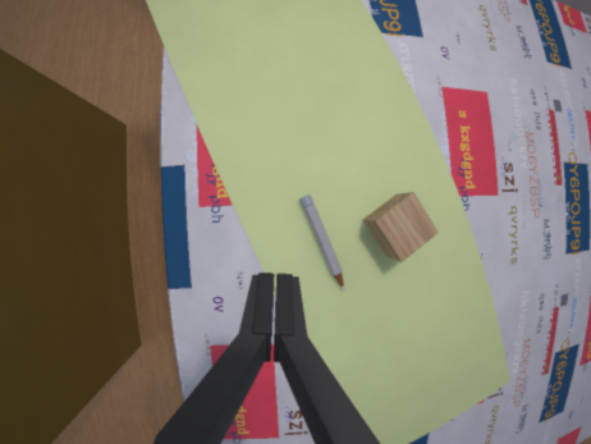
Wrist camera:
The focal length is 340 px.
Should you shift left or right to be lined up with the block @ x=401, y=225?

right

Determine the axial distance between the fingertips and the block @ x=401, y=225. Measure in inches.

5.5

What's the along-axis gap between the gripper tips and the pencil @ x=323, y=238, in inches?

6.3

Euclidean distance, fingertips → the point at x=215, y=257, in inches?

7.9

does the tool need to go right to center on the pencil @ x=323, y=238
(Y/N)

Y

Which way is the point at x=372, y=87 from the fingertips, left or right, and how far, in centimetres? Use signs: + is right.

8.8

